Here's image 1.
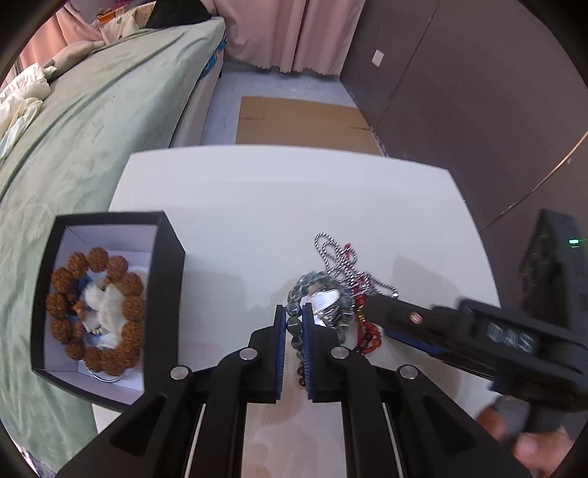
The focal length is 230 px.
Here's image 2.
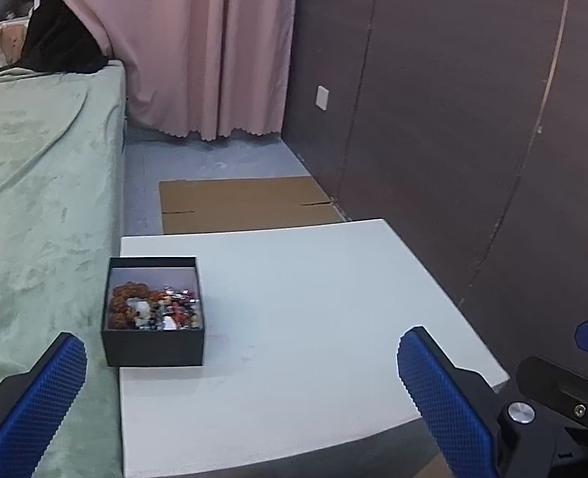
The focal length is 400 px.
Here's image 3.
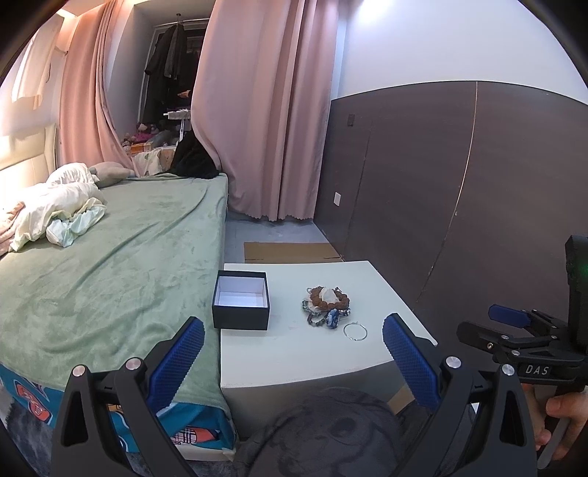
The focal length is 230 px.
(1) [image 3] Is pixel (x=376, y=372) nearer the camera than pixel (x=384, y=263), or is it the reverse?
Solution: pixel (x=376, y=372)
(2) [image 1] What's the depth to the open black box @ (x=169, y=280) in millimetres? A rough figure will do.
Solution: 132
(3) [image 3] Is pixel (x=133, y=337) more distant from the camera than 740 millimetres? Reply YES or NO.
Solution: NO
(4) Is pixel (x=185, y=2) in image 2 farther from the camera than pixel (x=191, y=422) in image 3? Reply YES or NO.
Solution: YES
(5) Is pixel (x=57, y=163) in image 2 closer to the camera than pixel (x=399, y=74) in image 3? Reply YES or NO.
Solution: YES
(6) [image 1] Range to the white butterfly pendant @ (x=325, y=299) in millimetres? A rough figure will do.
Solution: 141
